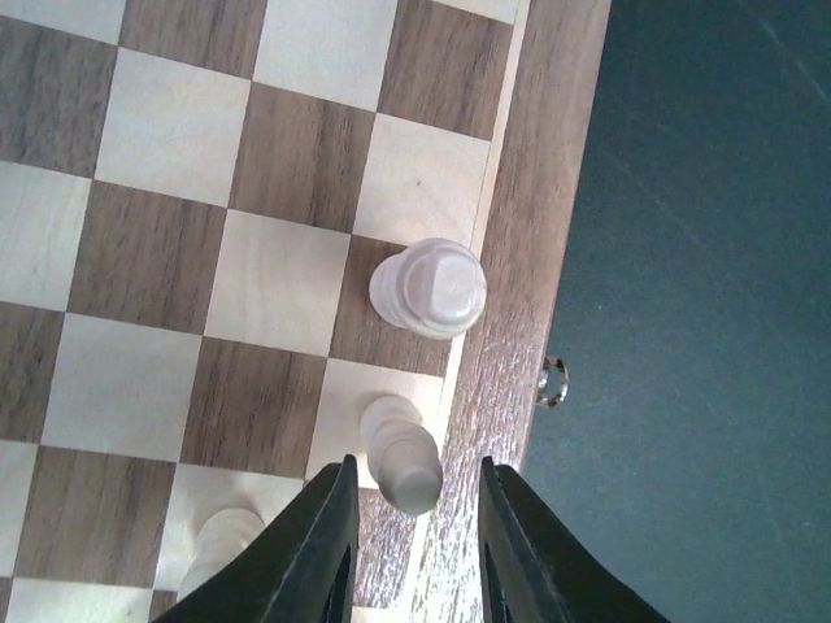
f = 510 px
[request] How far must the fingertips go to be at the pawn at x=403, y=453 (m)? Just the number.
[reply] 0.009
